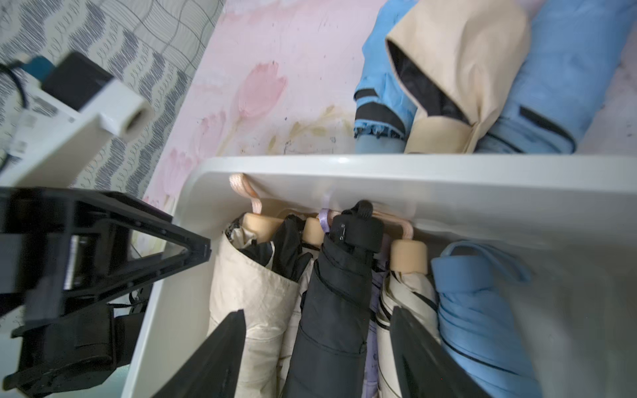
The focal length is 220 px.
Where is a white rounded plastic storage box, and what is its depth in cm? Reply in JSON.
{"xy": [551, 208], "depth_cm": 9.2}
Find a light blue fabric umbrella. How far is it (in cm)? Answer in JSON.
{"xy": [478, 335], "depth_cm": 14.2}
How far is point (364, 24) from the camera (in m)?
0.32
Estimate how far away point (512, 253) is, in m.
0.18
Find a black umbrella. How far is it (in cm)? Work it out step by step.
Location: (326, 372)
Edge pixels: (305, 296), (368, 304)
Span in the image = sqrt((368 - 305)**2 + (304 - 296)**2) = 64 px
Actual span ~ 4.8 cm
Depth = focal length * actual span / span in the image = 220 * 4.8 / 64 = 16.5 cm
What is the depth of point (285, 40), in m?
0.40
